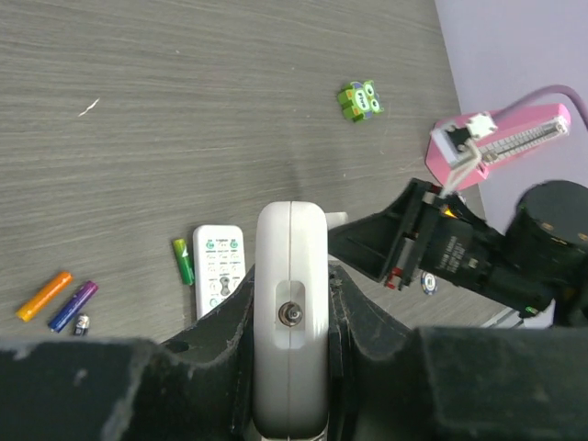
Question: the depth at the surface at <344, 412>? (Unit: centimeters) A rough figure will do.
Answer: Approximately 8 centimeters.

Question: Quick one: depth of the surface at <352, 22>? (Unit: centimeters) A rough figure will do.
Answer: Estimated at 60 centimeters.

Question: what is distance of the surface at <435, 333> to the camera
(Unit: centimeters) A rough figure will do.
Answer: 4 centimeters, roughly.

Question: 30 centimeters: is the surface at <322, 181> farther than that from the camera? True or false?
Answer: true

